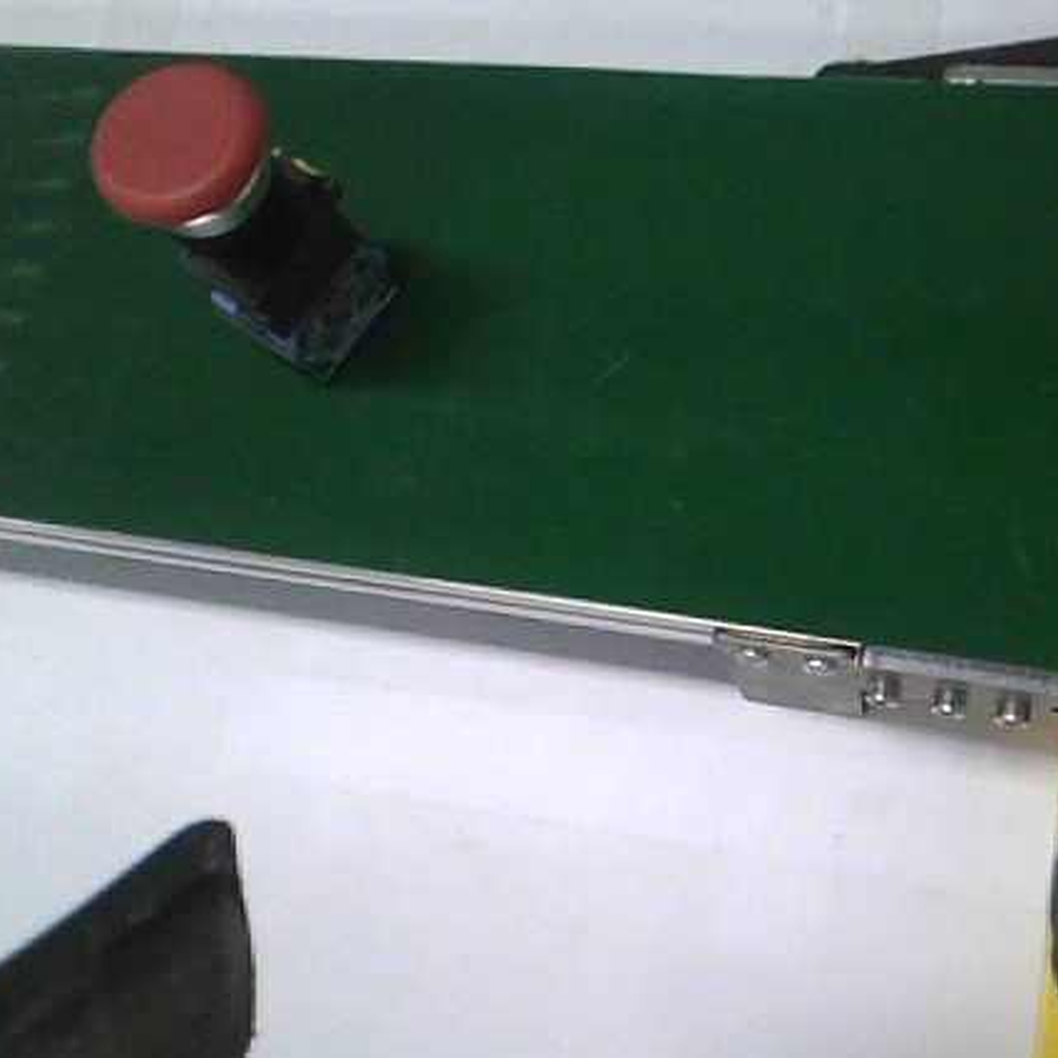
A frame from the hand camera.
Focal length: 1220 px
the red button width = 38 millimetres.
